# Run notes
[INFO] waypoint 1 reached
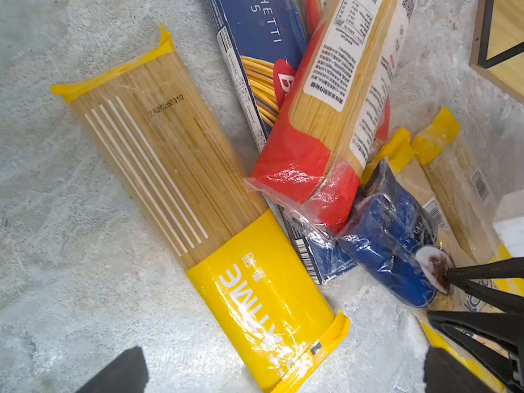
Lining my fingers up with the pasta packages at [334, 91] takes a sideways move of 3.5 cm right.
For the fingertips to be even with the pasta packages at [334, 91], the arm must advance 17.3 cm.
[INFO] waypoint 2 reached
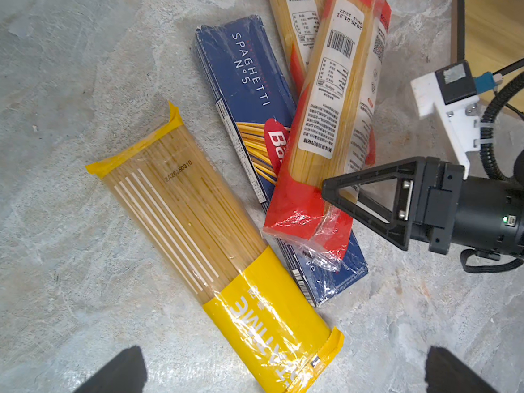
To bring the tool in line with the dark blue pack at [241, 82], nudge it left.
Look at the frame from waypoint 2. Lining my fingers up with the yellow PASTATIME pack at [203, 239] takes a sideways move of 7.4 cm left.
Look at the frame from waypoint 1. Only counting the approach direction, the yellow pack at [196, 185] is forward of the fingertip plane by 12.8 cm.
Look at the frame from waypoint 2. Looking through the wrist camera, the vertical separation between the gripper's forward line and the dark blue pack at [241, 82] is 4.2 cm up.
